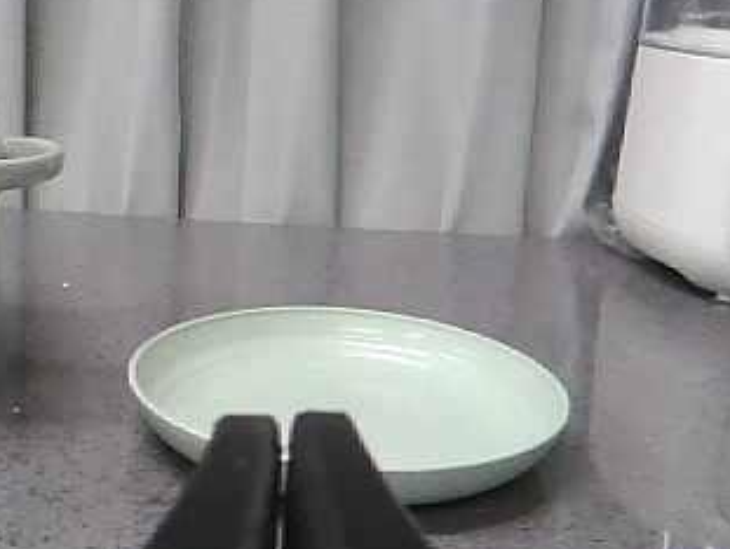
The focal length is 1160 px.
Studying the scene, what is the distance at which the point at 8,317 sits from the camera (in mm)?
654

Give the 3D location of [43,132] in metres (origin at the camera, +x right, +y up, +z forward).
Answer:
(-0.257, 0.113, 0.908)

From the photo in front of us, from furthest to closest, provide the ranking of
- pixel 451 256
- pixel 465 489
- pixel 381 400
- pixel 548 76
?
1. pixel 548 76
2. pixel 451 256
3. pixel 381 400
4. pixel 465 489

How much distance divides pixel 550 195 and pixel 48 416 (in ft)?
1.764

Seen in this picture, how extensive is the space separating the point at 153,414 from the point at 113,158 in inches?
19.11

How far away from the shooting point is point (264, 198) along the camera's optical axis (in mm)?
937

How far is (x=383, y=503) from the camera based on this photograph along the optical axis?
9.7cm

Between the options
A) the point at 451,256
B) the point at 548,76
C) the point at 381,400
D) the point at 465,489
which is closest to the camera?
the point at 465,489

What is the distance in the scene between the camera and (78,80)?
90.9 cm

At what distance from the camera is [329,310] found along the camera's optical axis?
0.620m

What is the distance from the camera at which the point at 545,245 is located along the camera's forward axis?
3.068ft

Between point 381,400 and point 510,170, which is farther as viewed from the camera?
point 510,170

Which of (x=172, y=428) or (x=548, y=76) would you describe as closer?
(x=172, y=428)

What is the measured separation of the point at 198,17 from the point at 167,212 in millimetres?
158

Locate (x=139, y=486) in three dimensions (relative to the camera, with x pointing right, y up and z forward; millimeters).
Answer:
(-91, -86, 469)

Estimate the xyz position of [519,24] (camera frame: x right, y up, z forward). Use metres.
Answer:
(0.121, 0.196, 0.908)

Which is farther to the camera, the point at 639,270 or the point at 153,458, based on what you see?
the point at 639,270

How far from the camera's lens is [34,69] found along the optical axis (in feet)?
2.934

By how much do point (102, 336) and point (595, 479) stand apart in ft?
0.912

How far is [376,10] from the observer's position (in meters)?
0.908

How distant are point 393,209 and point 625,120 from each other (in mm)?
196

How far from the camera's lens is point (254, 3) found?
0.904 metres

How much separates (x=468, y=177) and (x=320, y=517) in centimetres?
85.9
